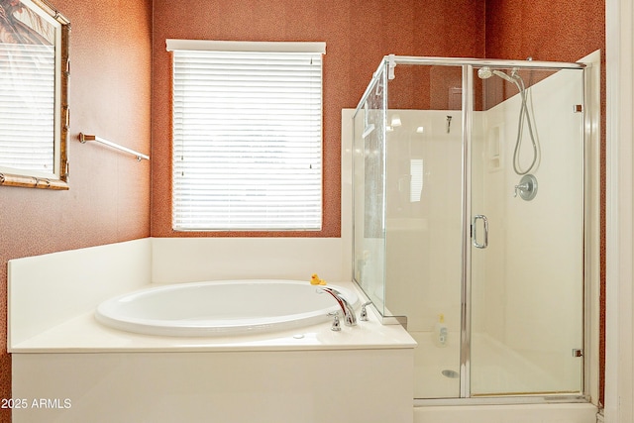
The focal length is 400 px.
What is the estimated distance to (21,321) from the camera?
150 centimetres

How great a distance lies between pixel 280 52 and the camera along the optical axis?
110 inches

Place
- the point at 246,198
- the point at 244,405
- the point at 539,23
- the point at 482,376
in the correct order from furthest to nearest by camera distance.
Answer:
the point at 246,198, the point at 539,23, the point at 482,376, the point at 244,405

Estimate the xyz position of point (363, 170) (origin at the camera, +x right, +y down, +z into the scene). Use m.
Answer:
(0.29, -0.25, 2.50)

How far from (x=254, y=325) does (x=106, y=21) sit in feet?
5.98

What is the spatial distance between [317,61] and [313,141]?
1.85 ft

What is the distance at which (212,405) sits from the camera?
1.47m

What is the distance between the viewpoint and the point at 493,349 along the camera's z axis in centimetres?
189

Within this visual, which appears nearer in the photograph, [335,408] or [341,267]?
[335,408]

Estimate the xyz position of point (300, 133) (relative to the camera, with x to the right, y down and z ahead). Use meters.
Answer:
(-0.12, -0.56, 2.84)

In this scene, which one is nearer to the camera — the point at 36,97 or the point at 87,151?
the point at 36,97

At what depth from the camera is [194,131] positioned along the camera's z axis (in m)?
2.81

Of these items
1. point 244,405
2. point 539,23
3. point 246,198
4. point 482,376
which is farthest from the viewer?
point 246,198

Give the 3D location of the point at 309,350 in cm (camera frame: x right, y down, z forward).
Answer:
(-3, 52, 150)

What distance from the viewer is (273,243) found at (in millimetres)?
2818

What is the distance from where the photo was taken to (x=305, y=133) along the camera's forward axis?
2.84 metres

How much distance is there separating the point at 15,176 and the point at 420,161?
175 centimetres

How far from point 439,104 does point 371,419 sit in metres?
1.49

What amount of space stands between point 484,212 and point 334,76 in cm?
152

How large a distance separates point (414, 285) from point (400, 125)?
0.83 m

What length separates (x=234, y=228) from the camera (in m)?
2.84

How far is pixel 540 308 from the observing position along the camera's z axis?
195cm
